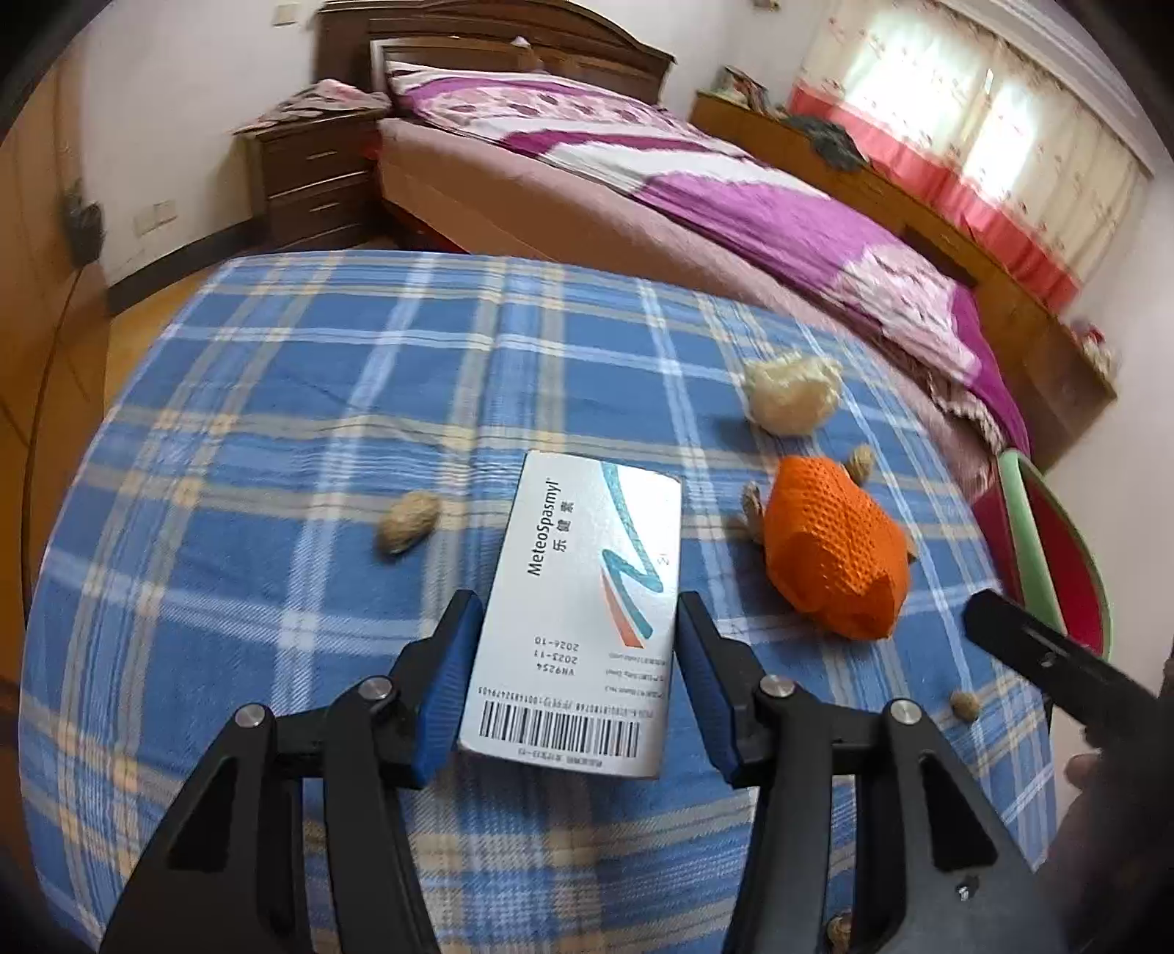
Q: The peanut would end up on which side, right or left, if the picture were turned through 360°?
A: Left
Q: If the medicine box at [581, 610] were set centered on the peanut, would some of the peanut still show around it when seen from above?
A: No
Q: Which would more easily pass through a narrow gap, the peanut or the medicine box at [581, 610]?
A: The peanut
